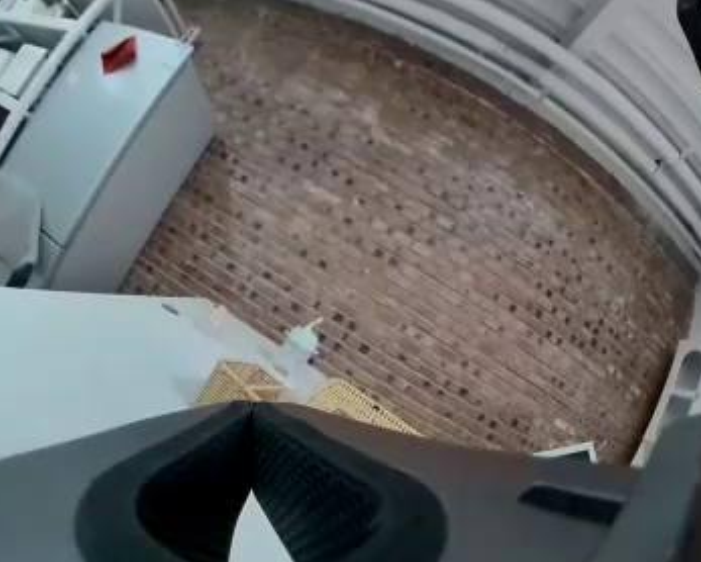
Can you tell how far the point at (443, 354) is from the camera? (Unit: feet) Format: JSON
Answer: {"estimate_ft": 5.0}
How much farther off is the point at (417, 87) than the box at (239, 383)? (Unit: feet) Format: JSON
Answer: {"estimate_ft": 3.9}
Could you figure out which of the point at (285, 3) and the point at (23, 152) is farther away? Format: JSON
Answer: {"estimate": "point at (285, 3)"}
